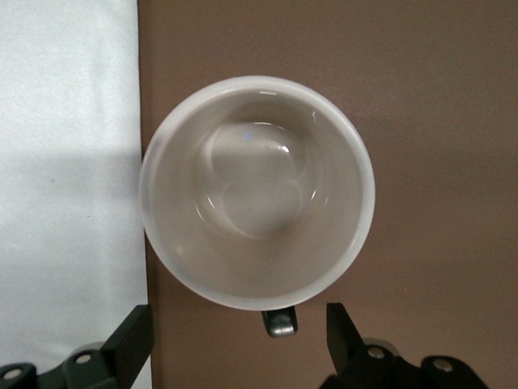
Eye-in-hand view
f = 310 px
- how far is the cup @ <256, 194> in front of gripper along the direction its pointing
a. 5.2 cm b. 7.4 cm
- a
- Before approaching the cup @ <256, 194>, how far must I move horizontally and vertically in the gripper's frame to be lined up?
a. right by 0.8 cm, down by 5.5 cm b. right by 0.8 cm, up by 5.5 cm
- b
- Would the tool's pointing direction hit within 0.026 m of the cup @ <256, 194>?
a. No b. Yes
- a
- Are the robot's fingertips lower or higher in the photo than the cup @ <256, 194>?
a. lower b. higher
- a
